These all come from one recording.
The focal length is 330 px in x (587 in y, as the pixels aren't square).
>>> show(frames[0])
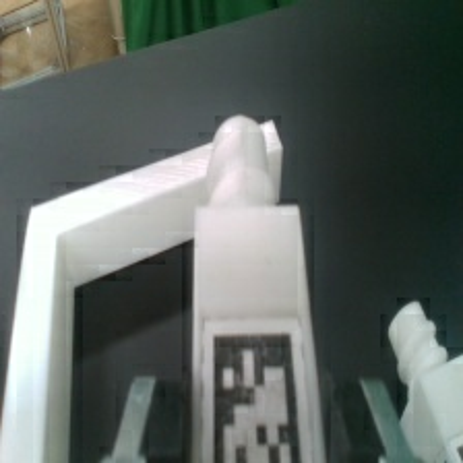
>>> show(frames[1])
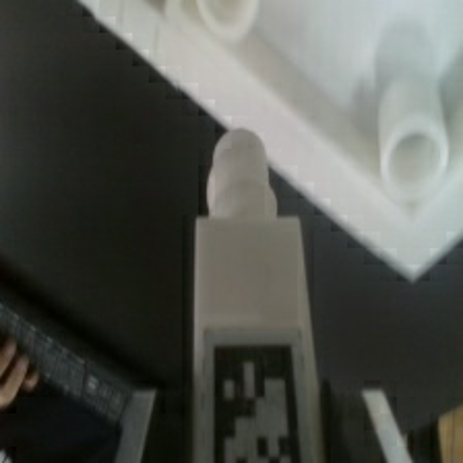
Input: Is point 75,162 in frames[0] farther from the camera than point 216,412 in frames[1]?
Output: yes
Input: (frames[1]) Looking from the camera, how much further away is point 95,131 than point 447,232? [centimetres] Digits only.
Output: 7.5
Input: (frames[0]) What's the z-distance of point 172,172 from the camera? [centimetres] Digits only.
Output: 22.2
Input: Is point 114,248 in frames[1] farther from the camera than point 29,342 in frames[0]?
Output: yes
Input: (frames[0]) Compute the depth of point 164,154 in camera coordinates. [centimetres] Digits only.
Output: 27.8
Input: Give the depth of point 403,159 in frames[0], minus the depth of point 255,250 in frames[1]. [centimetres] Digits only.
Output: 18.7
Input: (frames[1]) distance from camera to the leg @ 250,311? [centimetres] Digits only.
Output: 7.5
